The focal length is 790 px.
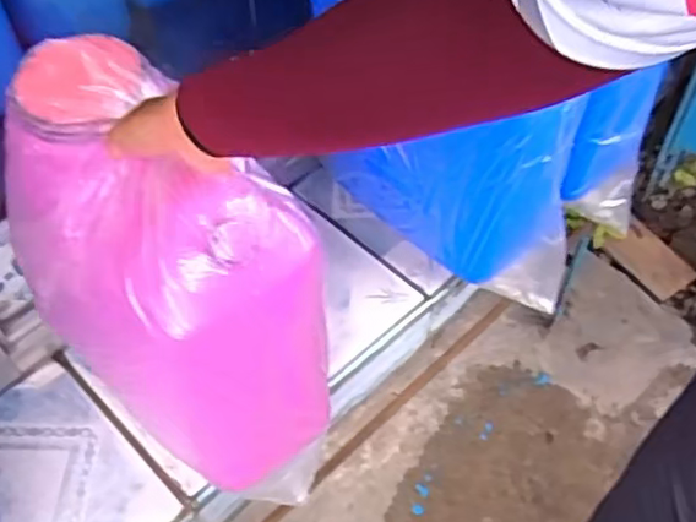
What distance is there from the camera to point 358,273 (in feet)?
3.475

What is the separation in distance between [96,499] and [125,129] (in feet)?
1.574

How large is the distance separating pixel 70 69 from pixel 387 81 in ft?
1.138

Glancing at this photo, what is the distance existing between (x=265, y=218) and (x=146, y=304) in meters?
0.115

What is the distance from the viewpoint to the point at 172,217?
600 mm

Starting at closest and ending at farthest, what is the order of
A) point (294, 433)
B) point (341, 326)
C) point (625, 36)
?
1. point (625, 36)
2. point (294, 433)
3. point (341, 326)

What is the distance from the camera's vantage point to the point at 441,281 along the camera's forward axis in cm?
104.1

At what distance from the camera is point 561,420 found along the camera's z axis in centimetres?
134.1

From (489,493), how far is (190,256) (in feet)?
2.779

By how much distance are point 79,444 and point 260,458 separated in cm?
23.4

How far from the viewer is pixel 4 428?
36.77 inches

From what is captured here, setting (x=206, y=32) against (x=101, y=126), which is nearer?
(x=101, y=126)

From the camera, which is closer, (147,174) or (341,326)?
(147,174)

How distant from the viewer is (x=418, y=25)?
0.441 m

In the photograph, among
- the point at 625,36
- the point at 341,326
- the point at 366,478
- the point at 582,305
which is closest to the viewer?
the point at 625,36

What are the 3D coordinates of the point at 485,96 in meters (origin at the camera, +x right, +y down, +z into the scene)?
(0.074, -0.089, 0.430)

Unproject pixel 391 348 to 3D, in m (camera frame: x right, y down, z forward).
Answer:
(0.056, 0.113, 1.017)

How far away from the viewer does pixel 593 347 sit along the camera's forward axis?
1424mm

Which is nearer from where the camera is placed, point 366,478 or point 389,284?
point 389,284

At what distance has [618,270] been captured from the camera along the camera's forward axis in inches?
59.82

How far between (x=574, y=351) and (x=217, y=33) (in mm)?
842

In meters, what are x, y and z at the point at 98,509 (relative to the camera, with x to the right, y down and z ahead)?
(-0.278, 0.276, 0.872)

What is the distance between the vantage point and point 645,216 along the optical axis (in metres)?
1.599
